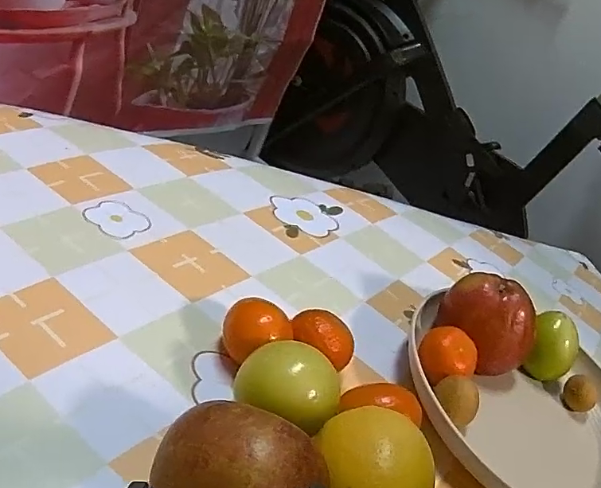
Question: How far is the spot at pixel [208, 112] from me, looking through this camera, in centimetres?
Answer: ~124.8 centimetres

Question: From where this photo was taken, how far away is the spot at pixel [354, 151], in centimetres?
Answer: ~146.2 centimetres

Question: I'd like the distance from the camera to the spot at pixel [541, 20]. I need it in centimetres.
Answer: ~137.7 centimetres

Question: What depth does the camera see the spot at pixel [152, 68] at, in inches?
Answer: ~41.4 inches

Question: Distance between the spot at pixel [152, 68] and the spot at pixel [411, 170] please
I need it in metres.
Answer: ~0.661 metres

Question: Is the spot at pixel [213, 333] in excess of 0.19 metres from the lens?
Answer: yes

